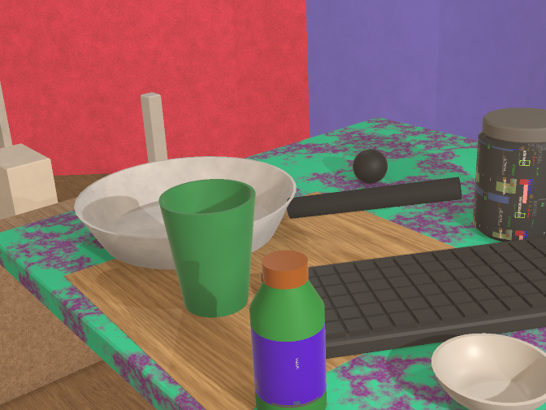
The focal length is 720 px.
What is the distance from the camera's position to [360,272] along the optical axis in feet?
2.125

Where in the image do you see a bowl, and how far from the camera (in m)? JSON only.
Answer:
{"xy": [495, 372], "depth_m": 0.524}

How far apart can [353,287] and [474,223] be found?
0.199 metres

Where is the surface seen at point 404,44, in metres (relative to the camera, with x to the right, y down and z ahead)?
(0.332, -0.406, 1.828)

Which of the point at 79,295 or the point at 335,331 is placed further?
the point at 79,295

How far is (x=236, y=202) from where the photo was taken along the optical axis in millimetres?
638

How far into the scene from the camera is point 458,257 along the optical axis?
66.7cm

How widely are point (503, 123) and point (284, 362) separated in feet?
1.197

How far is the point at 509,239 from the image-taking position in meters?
0.720

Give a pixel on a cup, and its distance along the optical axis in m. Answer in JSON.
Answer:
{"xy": [210, 242], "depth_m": 0.581}

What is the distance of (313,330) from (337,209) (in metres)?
0.276

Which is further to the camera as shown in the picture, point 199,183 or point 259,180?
point 259,180

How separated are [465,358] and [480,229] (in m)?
0.241

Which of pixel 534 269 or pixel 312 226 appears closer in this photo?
pixel 534 269

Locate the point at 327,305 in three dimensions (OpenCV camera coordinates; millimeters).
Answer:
(45, 83, 596)

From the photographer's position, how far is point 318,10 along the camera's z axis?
2.029m

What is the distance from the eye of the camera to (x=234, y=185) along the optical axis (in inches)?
25.00

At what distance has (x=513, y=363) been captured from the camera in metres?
0.523

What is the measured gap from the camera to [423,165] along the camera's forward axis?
0.951 metres

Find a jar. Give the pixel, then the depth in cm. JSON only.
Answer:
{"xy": [521, 173], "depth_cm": 69.1}

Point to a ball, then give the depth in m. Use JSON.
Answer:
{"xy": [370, 166], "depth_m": 0.873}
